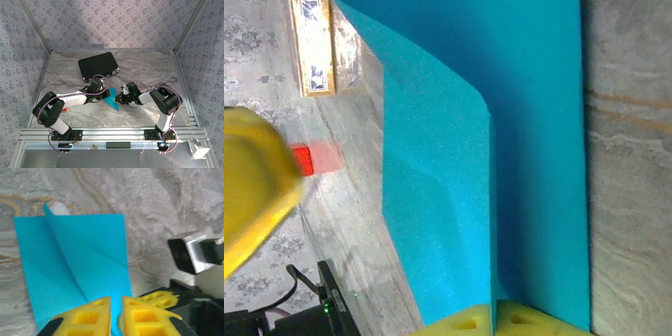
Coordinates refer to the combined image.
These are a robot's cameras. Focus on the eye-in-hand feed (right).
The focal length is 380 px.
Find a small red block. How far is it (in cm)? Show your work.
Pixel: (309, 159)
Opposite edges: (299, 145), (309, 175)
Span in the image = √((309 - 299)² + (175 - 145)²) = 32 px
True span ≈ 3.2 cm
Distance from the camera = focal length × true span / span in the image = 380 × 3.2 / 32 = 38.0 cm
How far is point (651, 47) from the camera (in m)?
0.052
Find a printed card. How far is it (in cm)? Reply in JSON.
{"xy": [309, 38], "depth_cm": 19.6}
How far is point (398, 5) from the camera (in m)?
0.094
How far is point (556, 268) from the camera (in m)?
0.075
